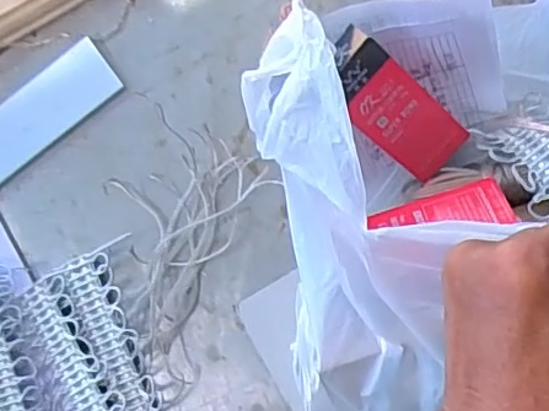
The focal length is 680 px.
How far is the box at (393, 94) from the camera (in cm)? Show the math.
Opposite edges: (334, 44), (452, 156)
True size ≈ 10.9 cm
Apparent size = √((452 − 334)² + (156 − 44)²) = 163 px
Depth = focal length × true size / apparent size = 680 × 10.9 / 163 = 45.5 cm
